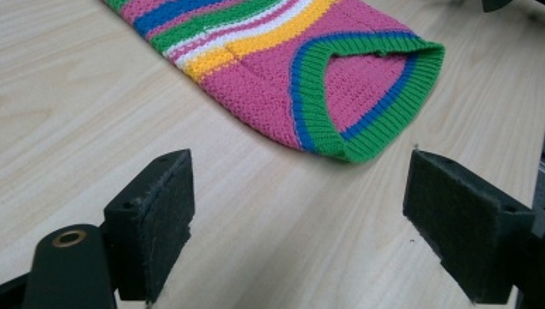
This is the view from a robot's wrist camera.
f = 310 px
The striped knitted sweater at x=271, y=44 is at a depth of 0.205 m.
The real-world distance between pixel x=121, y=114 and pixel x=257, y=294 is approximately 0.112 m.
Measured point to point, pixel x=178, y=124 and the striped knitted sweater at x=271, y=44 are 0.087 m apart.
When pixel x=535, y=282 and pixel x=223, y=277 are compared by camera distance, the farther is pixel x=223, y=277.
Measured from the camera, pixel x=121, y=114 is 0.160 m away.
